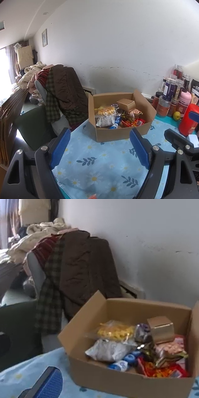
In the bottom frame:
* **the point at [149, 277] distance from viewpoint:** 100.0 cm.
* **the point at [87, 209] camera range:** 164.2 cm.
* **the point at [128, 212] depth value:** 106.7 cm.
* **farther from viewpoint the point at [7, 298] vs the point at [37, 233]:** The point at [37, 233].
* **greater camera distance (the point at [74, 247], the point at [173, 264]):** The point at [74, 247].
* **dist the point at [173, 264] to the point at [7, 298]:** 145.6 cm.
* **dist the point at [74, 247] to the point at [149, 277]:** 42.1 cm.
